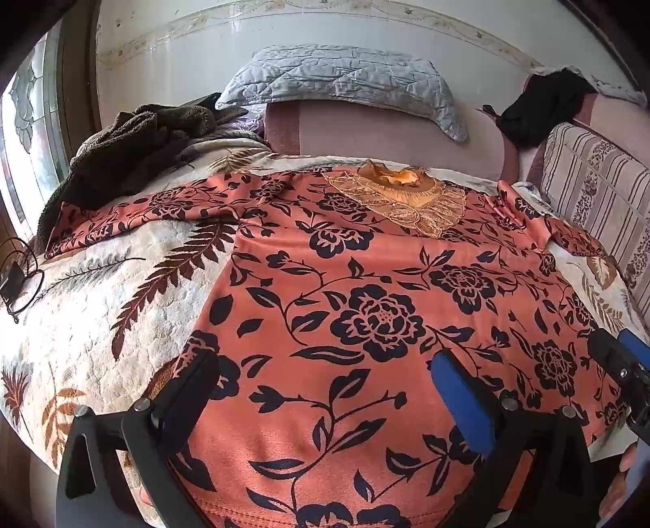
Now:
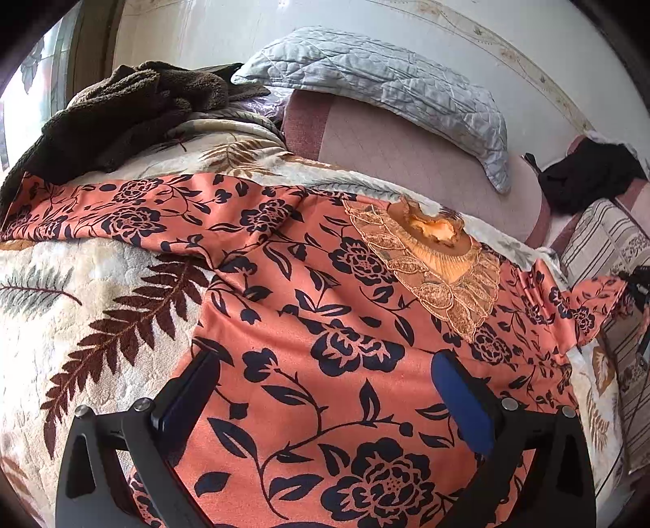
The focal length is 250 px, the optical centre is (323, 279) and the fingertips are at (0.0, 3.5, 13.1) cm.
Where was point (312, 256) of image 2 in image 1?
[304, 205]
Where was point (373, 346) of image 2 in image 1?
[350, 233]
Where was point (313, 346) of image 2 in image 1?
[310, 240]
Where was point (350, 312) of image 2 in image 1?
[333, 224]
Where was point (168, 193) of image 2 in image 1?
[193, 192]
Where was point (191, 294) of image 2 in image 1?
[226, 239]
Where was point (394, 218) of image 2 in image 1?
[364, 176]
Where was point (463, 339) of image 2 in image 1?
[430, 237]
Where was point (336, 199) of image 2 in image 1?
[316, 173]
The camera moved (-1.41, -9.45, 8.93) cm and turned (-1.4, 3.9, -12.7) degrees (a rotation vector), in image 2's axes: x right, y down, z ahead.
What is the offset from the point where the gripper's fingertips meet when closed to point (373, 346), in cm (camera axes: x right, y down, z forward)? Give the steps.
Match in image 1: (350, 233)
Lens distortion: small
With the camera's turn undone = (350, 233) rotated by (1.4, -3.9, 12.7) degrees = (343, 232)
Shift in y = 232 - 346 = -114 px
Pixels from centre = 232 - 279 = -47 px
Depth = (focal length * move down - pixels from centre * move ahead) / shift = (250 * (-9.45) - (-47) * 8.93) / (-114) = (-2362.5 - (-419.71)) / (-114) = -1942.79 / (-114) = 17.0 cm
Right of the camera ~ 3.5 cm
Down from the camera ~ 4.8 cm
Offset = (right, down, depth) - fingertips = (3.5, 4.8, 17.0) - (0.0, 3.5, 13.1) = (3.5, 1.3, 3.9) cm
Between the fingers? no
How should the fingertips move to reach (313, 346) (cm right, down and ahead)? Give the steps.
Match in image 1: (310, 240)
Lens distortion: small
With the camera's turn undone = (310, 240) rotated by (1.4, -3.9, 12.7) degrees = (303, 230)
Shift in y = 230 - 346 = -116 px
Pixels from centre = 230 - 279 = -49 px
Depth = (focal length * move down - pixels from centre * move ahead) / shift = (250 * (-9.45) - (-49) * 8.93) / (-116) = (-2362.5 - (-437.57)) / (-116) = -1924.93 / (-116) = 16.6 cm
Right of the camera ~ -0.7 cm
Down from the camera ~ 4.6 cm
Offset = (right, down, depth) - fingertips = (-0.7, 4.6, 16.6) - (0.0, 3.5, 13.1) = (-0.7, 1.1, 3.5) cm
Between the fingers? no
